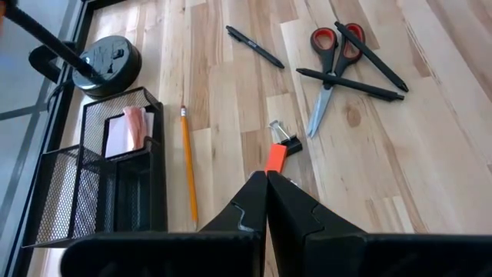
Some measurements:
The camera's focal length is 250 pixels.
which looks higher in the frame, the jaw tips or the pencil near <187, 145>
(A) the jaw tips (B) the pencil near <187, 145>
(B)
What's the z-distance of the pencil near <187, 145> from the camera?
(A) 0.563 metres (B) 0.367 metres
(B)
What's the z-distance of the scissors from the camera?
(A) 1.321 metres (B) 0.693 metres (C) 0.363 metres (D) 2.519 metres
(C)
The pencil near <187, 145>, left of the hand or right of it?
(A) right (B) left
(B)
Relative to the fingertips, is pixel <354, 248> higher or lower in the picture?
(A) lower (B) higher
(A)
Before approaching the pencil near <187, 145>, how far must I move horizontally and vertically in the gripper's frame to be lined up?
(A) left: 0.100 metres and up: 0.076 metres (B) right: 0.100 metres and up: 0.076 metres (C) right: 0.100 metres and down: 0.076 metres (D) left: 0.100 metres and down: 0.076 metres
(D)
